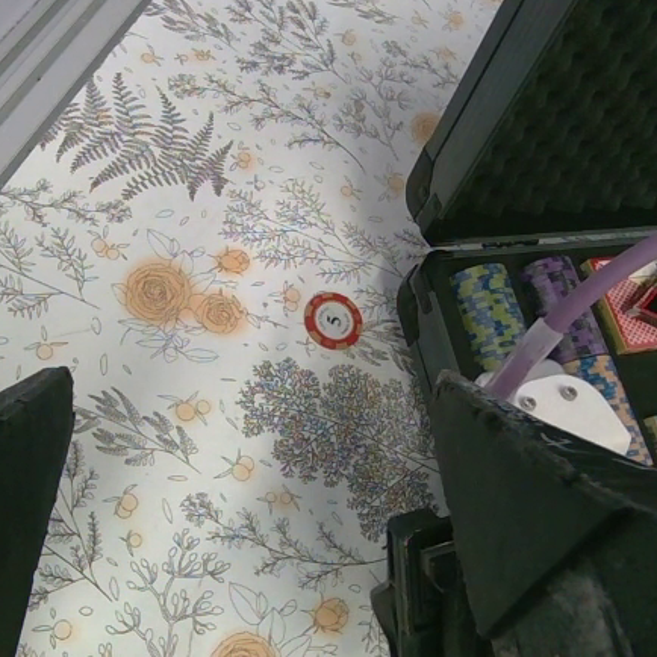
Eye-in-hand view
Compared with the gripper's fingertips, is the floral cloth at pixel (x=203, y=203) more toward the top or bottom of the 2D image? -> Top.
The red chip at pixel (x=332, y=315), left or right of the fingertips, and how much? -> Right: 5 centimeters.
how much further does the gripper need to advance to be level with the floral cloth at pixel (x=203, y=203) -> 25 centimeters.
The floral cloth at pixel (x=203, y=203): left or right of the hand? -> Left.
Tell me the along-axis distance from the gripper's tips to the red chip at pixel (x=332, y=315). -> 19 centimeters.
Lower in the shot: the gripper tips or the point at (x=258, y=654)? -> The point at (x=258, y=654).
